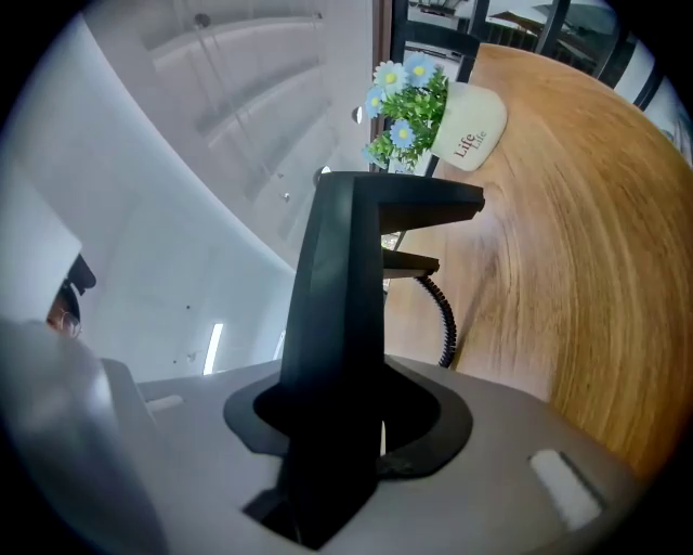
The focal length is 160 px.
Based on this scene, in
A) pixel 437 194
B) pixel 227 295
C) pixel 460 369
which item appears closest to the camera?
pixel 437 194

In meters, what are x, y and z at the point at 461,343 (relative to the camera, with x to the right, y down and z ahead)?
(0.125, 0.073, 0.150)

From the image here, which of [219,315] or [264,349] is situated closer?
[219,315]

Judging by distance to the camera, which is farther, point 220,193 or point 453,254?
point 220,193

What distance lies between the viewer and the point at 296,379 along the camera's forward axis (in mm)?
64

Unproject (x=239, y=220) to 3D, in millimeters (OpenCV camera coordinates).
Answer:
(-1034, -536, 1353)

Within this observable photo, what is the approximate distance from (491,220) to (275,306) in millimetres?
3721

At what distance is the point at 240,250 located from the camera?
2.496 metres

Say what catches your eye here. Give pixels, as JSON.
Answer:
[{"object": "telephone", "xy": [347, 270]}, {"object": "cord", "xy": [445, 312]}]

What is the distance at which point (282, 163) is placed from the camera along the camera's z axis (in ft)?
9.138

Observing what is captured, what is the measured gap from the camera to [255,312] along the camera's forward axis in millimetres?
3197

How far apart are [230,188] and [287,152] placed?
2.537m

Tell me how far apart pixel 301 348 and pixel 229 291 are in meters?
3.207

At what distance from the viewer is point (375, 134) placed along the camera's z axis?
43.0 cm

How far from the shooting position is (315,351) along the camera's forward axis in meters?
0.067

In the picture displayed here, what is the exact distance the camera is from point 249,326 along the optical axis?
10.264ft

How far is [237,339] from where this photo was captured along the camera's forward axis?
2919mm

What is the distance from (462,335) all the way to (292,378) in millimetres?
179
